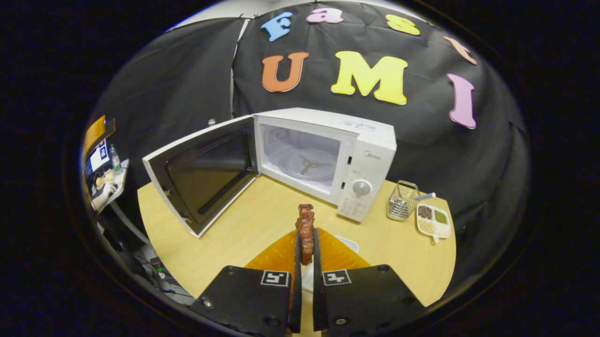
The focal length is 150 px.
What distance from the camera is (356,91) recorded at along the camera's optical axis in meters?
0.564

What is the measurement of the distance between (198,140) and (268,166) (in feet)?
0.985

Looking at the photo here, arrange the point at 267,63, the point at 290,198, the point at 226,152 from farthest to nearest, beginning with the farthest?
the point at 267,63 → the point at 290,198 → the point at 226,152

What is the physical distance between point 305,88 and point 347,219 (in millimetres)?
691

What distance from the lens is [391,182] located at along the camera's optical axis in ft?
1.856

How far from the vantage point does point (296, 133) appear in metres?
0.649

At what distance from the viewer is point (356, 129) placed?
31.9 centimetres

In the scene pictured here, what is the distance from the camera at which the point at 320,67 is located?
56.6cm

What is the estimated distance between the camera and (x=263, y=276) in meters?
0.059

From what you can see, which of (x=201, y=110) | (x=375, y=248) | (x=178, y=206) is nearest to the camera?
(x=178, y=206)

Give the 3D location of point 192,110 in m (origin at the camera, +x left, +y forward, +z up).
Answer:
(0.748, 0.754, 0.482)

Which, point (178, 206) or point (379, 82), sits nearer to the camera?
point (178, 206)

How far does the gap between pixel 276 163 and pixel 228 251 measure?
0.386 m

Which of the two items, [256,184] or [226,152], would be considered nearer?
[226,152]

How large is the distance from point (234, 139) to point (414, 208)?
0.581 metres

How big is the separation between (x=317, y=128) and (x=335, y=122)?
0.069 meters

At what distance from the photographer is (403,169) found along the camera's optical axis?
24.03 inches

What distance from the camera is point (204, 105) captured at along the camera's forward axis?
0.802 meters

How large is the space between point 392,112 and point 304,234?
0.676 metres

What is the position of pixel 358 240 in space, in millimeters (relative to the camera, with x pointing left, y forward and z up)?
(-148, 327, -200)

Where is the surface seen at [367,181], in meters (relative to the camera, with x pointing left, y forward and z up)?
(-0.144, 0.303, -0.023)

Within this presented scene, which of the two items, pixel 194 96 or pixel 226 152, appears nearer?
pixel 226 152

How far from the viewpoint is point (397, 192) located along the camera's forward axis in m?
0.396
